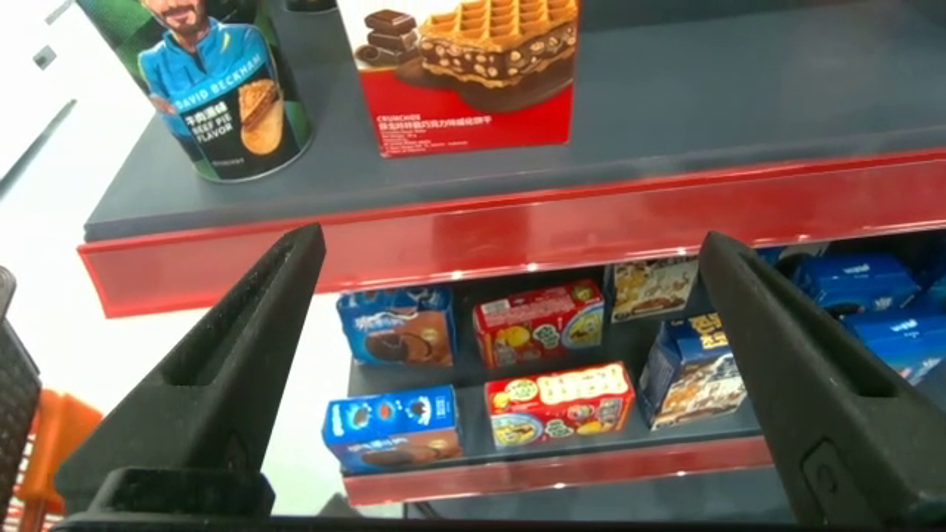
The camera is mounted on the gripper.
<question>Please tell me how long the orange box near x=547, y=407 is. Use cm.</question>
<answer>14.2</answer>
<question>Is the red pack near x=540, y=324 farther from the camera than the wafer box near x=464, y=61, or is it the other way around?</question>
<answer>red pack</answer>
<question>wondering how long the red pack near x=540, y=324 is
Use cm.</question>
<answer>14.9</answer>
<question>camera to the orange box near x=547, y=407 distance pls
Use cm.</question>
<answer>47.7</answer>
